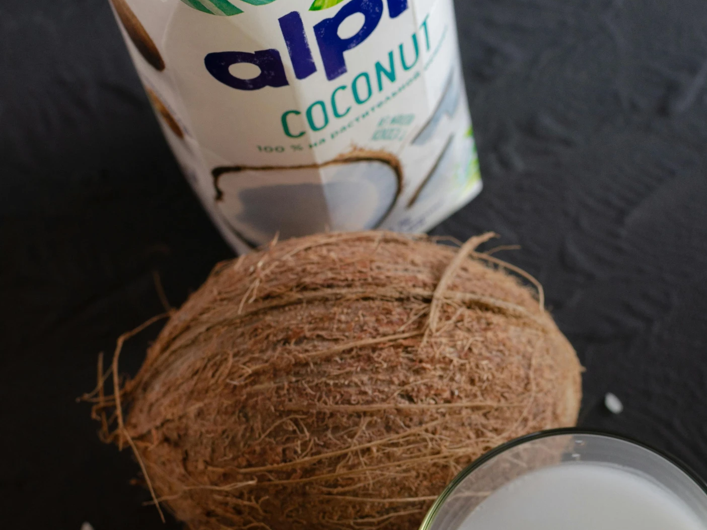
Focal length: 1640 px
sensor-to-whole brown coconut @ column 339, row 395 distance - 40 cm
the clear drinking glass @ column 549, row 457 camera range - 40 cm
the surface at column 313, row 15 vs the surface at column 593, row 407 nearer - The surface at column 313, row 15
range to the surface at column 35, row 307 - 50 cm
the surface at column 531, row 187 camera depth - 51 cm
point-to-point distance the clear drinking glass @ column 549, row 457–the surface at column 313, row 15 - 12 cm
